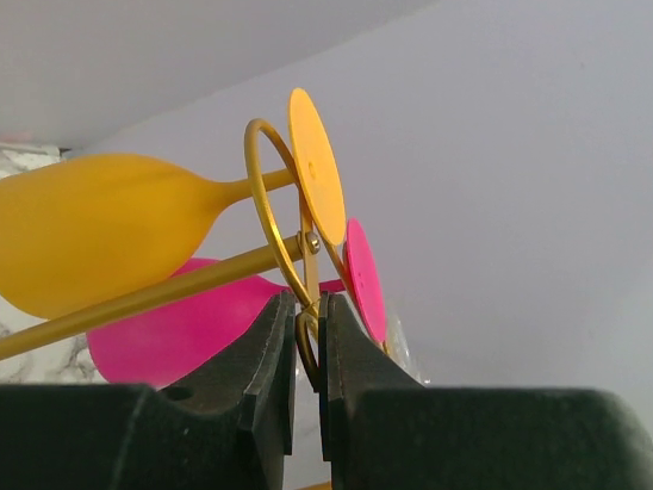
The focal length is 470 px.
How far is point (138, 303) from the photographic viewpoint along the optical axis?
213 millimetres

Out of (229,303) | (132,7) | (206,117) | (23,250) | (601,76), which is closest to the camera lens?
(23,250)

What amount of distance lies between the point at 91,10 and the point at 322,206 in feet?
0.86

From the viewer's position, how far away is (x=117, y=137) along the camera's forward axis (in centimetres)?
61.9

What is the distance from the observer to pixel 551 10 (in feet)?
1.72

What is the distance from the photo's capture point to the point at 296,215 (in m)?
0.59

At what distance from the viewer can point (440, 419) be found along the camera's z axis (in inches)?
1.27

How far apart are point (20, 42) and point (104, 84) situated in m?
0.12

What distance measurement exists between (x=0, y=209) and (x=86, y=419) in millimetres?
253

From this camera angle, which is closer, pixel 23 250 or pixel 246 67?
pixel 23 250

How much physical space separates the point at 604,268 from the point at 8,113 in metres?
0.66

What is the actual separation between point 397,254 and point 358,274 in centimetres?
31.3

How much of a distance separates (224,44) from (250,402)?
0.48 metres

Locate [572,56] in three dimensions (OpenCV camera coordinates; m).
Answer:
(0.281, -0.215, 0.525)

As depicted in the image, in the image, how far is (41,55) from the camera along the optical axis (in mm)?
378

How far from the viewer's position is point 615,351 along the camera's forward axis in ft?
1.80

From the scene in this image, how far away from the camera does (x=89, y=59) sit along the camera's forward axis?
1.348 ft

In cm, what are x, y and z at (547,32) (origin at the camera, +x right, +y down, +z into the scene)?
(25.4, -24.3, 52.7)

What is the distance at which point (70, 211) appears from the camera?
0.23 meters

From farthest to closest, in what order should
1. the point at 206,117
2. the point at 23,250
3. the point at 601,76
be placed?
the point at 206,117 → the point at 601,76 → the point at 23,250

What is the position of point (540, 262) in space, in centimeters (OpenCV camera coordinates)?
(25.5, 2.1, 55.1)

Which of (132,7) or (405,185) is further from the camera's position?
(405,185)

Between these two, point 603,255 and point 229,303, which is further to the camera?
point 603,255
